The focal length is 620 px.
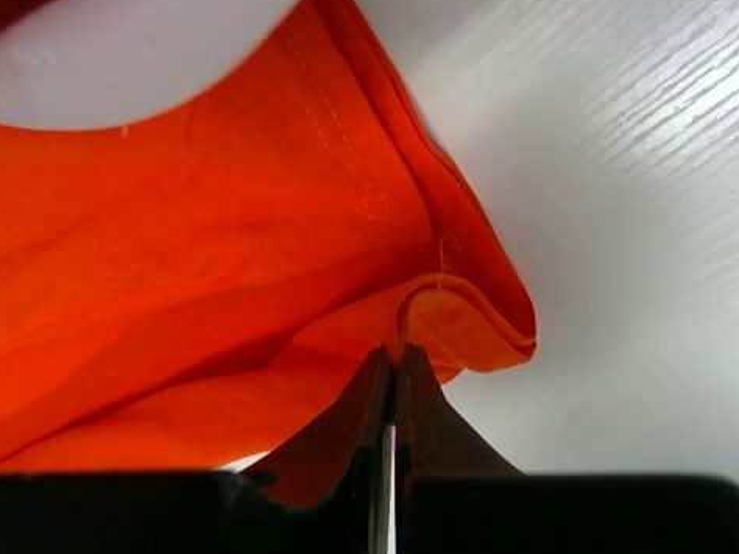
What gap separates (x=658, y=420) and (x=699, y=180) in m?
0.102

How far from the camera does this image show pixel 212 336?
0.761ft

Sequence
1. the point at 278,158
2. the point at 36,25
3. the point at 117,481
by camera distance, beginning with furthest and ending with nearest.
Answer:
the point at 278,158, the point at 36,25, the point at 117,481

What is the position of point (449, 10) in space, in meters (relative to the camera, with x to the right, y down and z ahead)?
(0.021, -0.070, 0.161)

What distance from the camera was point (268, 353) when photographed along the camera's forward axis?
0.231 m

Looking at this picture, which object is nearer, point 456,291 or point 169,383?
point 456,291

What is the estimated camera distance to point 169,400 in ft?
0.813

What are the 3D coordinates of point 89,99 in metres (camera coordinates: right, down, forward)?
(-0.033, -0.021, 0.076)

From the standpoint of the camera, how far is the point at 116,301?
0.749 feet

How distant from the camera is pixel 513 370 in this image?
0.227 metres

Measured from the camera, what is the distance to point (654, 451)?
0.786 ft

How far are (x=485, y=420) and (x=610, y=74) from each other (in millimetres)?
141

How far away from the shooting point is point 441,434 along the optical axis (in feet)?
0.297

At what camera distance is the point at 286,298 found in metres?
0.218

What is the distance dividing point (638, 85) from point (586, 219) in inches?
1.69

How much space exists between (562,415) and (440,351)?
0.067 meters

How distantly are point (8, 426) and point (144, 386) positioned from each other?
0.257ft

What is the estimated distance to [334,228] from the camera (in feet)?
0.653

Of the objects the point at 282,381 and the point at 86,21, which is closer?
the point at 86,21

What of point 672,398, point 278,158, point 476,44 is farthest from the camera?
point 672,398

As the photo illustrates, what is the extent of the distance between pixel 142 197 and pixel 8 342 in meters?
0.097

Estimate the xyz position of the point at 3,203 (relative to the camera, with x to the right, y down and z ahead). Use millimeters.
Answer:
(-123, -25, 217)

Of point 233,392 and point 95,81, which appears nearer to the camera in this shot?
point 95,81
